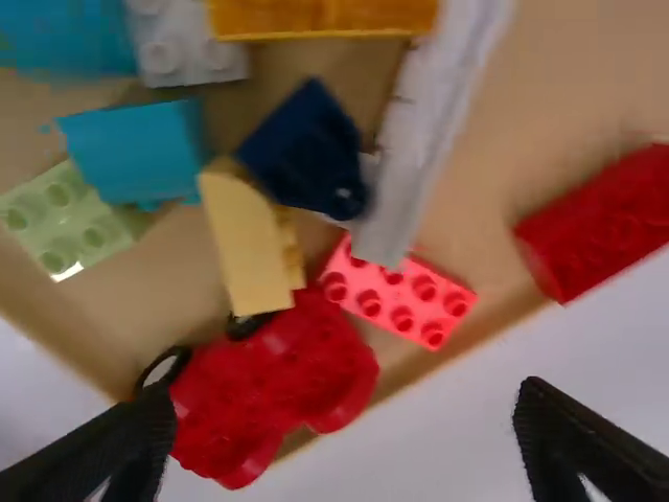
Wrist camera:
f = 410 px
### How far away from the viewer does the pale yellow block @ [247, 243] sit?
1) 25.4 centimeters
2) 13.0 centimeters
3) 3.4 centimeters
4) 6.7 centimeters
2

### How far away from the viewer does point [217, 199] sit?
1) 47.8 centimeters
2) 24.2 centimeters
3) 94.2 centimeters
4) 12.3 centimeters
4

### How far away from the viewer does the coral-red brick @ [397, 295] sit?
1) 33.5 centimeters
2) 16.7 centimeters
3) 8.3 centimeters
2

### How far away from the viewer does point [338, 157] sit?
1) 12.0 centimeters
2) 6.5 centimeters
1

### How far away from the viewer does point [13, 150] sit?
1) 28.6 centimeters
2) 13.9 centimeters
2

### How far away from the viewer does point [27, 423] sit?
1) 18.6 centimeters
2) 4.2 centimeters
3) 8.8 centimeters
1

